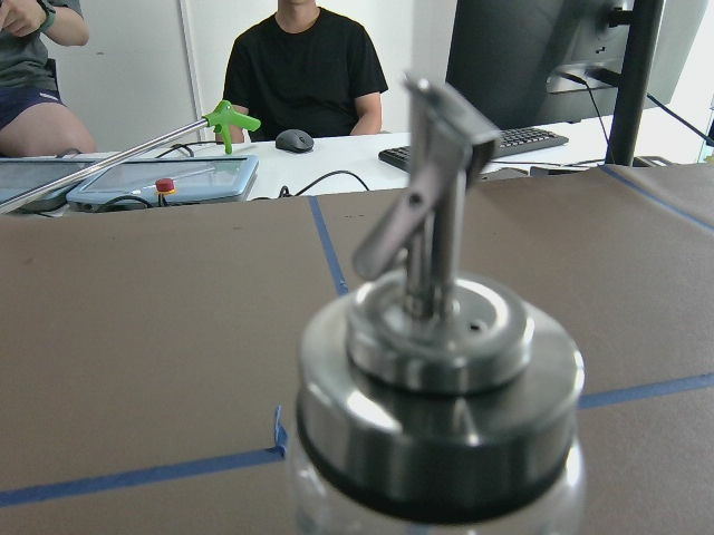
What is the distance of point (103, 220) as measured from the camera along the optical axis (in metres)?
0.58

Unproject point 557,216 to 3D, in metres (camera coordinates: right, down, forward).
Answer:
(0.222, -0.055, 0.575)

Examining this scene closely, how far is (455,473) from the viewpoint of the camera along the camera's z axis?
9.5cm

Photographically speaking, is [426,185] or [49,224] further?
[49,224]

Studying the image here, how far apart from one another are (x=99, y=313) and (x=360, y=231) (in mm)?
259

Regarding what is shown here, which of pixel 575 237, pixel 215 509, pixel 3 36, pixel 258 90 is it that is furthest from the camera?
pixel 258 90

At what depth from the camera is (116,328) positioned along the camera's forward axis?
1.289 feet

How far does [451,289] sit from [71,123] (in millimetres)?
1475

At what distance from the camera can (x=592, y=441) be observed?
288 millimetres

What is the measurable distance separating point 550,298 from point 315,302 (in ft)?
0.63

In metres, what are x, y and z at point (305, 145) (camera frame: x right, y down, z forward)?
(-0.123, -0.278, 1.190)

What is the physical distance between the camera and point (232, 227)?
21.98 inches

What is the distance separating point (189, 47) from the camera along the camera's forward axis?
7.332ft

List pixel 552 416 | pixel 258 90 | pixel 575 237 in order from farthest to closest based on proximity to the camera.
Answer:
pixel 258 90, pixel 575 237, pixel 552 416

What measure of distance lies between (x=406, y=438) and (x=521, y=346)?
0.097 ft

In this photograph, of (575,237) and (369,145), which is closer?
(575,237)

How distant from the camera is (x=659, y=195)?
24.65 inches

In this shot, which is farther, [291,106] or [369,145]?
[291,106]

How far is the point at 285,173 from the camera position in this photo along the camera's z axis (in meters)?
1.04

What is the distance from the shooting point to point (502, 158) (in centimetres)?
112.6

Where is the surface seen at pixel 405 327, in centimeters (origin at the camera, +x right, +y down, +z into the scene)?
(1.0, 1.3, 10.6)

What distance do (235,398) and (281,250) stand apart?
0.21 metres

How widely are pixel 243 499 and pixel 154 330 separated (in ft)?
0.58
